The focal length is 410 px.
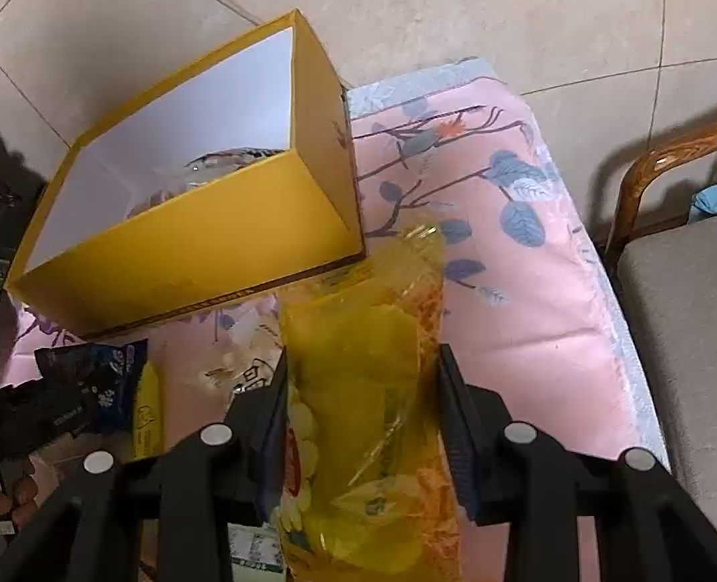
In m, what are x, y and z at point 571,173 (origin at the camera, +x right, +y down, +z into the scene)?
(0.332, -0.177, 0.557)

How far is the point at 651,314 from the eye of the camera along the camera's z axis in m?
0.42

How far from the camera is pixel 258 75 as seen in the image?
0.37 metres

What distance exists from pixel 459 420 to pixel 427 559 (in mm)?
51

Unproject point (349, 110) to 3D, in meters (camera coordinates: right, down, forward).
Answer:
(-0.010, -0.189, 0.403)

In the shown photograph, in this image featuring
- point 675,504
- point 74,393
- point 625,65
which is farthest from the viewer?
point 625,65

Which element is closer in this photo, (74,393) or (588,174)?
(74,393)

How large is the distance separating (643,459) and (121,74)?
523mm

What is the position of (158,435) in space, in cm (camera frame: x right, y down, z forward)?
(-15.4, 11.4, 27.8)

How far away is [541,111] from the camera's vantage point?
45.7cm

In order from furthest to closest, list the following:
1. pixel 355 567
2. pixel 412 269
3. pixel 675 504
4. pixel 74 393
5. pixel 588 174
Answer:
pixel 588 174 > pixel 74 393 > pixel 412 269 > pixel 355 567 > pixel 675 504

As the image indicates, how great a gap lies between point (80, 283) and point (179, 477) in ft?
0.95

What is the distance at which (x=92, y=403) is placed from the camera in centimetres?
24.4

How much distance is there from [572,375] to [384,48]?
14.30 inches

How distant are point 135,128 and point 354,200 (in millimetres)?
301

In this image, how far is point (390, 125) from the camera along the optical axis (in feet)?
1.21

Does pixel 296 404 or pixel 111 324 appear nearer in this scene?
pixel 296 404

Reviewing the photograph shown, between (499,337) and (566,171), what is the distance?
443 mm

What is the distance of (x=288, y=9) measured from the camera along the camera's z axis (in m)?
0.33

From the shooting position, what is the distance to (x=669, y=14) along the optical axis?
30.9 cm

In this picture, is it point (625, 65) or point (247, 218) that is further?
point (625, 65)

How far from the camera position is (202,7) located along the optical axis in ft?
1.03

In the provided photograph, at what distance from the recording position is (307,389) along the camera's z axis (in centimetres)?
11.5
